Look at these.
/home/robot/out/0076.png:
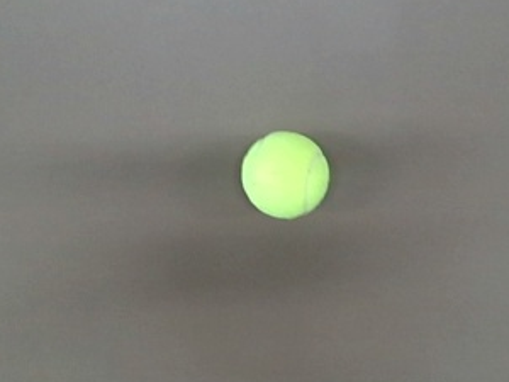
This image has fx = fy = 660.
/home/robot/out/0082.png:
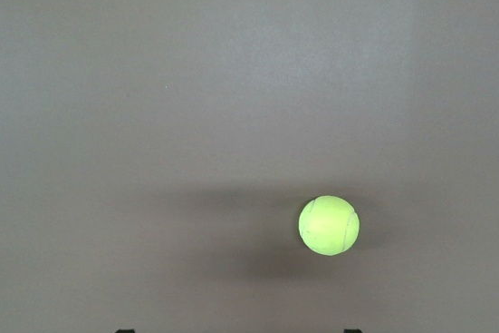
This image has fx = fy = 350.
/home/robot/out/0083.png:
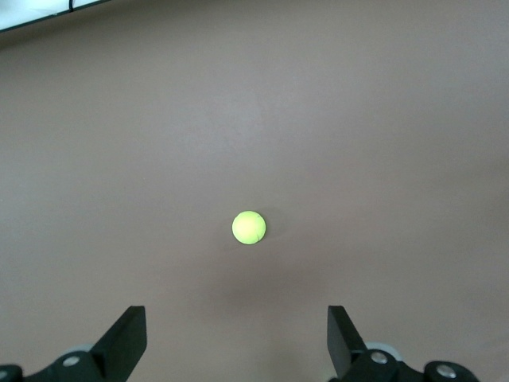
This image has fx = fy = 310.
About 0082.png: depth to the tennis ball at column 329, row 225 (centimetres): 37
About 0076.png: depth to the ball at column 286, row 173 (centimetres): 48
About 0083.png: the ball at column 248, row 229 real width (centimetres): 7
